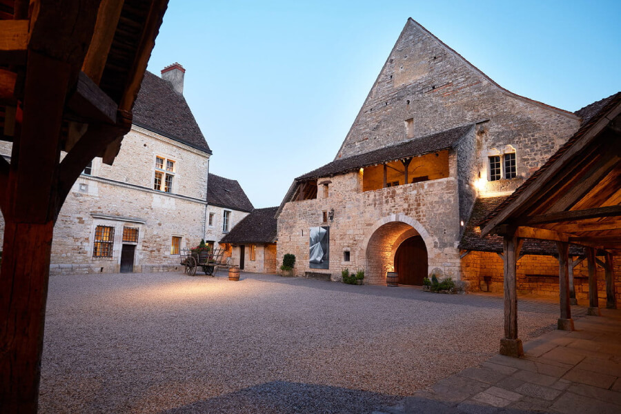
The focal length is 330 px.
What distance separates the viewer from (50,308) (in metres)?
6.83

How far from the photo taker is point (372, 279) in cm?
1527

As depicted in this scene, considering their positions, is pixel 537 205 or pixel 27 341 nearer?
pixel 27 341

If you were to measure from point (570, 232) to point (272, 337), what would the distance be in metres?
5.50

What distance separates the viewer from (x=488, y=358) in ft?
14.2

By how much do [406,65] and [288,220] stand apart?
10.7 metres

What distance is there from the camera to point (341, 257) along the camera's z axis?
15969mm

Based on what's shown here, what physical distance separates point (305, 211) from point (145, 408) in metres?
15.4

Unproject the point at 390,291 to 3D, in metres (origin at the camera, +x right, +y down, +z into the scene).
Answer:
(3.04, 3.20, 12.45)

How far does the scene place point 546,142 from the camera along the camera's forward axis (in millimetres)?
12562

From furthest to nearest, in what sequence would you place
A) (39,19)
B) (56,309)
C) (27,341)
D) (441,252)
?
(441,252)
(56,309)
(27,341)
(39,19)

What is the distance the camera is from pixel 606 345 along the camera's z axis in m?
4.97

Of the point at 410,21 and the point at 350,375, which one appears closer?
the point at 350,375

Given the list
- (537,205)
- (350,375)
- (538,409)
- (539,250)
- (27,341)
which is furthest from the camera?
(539,250)

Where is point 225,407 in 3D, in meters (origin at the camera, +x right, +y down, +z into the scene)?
(-0.72, 1.70, 2.78)

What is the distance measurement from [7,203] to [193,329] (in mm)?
4232

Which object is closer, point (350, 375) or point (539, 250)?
point (350, 375)

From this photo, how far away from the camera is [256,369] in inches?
147

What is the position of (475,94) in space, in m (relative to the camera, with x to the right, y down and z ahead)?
(7.37, -5.05, 14.71)

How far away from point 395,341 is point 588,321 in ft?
16.3

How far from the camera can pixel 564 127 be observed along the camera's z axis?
12297mm

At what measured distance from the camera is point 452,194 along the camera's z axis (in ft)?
41.0

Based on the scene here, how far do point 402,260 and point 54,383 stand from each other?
15250 mm
